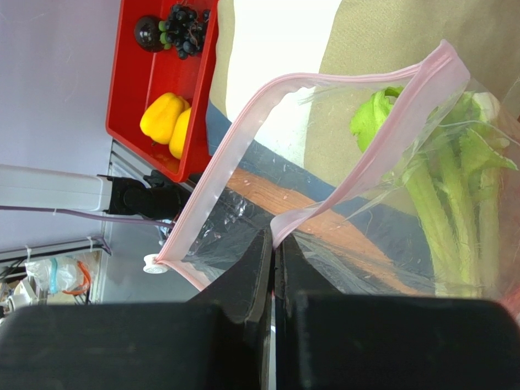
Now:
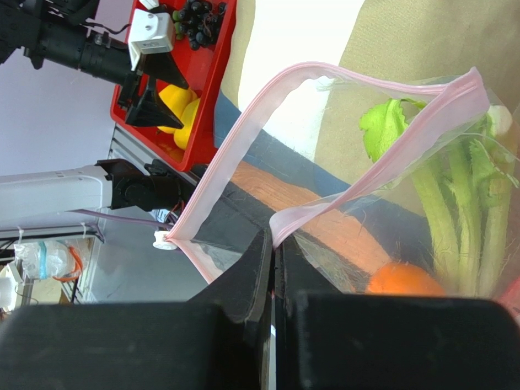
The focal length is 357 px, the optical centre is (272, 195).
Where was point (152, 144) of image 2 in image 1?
[148, 156]
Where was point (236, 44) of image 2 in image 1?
[220, 55]
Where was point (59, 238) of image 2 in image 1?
[67, 254]
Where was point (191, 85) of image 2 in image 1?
[182, 94]
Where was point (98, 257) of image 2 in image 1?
[107, 269]
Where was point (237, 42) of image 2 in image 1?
[221, 52]
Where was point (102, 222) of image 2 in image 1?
[107, 235]
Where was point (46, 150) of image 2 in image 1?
[46, 169]
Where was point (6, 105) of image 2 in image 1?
[3, 127]
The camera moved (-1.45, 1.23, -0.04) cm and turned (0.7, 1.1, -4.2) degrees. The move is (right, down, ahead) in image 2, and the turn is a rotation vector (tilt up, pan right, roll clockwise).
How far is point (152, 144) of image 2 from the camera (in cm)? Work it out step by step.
Same point in image 1: (148, 156)
Lens distortion: small
With the camera's turn undone = (148, 156) rotated by (-0.7, -1.1, 4.2) degrees = (144, 151)
Disparity in x = 144 - 152 = -8 px, too small to triangulate
Estimated depth ≈ 62.8 cm
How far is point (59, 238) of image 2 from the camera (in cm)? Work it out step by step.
Same point in image 1: (67, 254)
Lens distortion: small
With the camera's turn undone = (67, 254) rotated by (-0.7, -1.1, 4.2) degrees = (53, 244)
Disparity in x = 53 - 59 = -6 px, too small to triangulate
Estimated depth ≈ 87.3 cm
